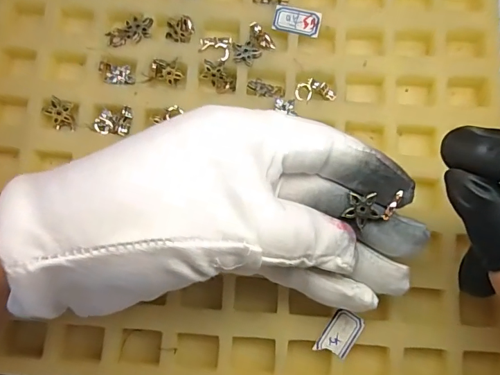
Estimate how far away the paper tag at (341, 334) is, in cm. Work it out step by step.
Opposite edges: (313, 350), (363, 320)
Physical size ≈ 2.6 cm
Size in pixels = √((363 − 313)² + (350 − 320)²) = 58 px
Focal length ≈ 420 px
Depth = focal length × physical size ÷ size in pixels = 420 × 2.6 ÷ 58 = 18.8 cm
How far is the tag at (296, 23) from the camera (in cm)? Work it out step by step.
Opposite edges: (273, 16), (320, 26)
Physical size ≈ 2.5 cm
Size in pixels = √((320 − 273)² + (26 − 16)²) = 48 px
Depth = focal length × physical size ÷ size in pixels = 420 × 2.5 ÷ 48 = 21.9 cm
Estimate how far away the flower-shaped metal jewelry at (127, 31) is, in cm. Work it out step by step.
Opposite edges: (108, 43), (153, 20)
Physical size ≈ 2.6 cm
Size in pixels = √((153 − 108)² + (43 − 20)²) = 51 px
Depth = focal length × physical size ÷ size in pixels = 420 × 2.6 ÷ 51 = 21.4 cm
